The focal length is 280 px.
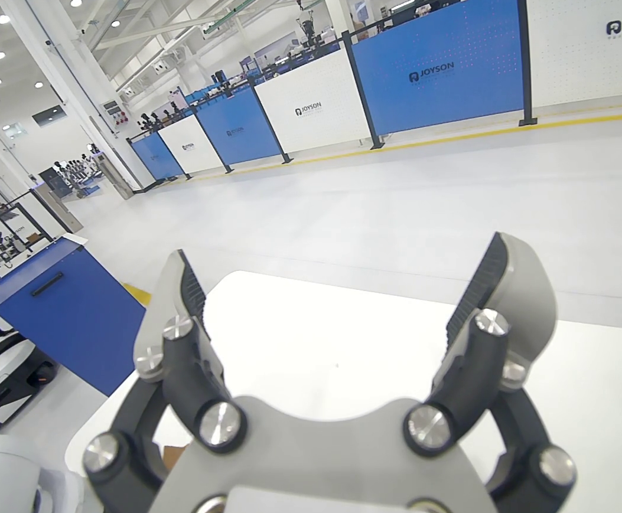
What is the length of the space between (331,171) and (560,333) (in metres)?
3.005

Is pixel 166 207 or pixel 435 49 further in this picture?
pixel 166 207

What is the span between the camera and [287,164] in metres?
4.092

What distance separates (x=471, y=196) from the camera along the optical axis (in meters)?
1.845

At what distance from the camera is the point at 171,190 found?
18.437 feet

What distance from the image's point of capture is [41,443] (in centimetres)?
157.3

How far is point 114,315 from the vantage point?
143.4 cm

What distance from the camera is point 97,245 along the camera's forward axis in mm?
4565

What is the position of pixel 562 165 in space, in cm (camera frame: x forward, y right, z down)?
(171.1, 166.8, -59.6)

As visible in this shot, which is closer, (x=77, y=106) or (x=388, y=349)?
(x=388, y=349)

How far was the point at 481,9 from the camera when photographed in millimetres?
1911

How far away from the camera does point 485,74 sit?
221.1 centimetres

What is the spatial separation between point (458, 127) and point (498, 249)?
11.173 ft

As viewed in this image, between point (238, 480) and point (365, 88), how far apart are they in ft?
11.285

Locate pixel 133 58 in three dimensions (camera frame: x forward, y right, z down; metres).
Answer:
(5.511, -3.758, -4.196)

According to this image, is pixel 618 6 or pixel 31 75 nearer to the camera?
pixel 618 6

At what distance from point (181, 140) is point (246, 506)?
6.093 meters

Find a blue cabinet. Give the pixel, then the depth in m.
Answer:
(70,314), 1.285 m
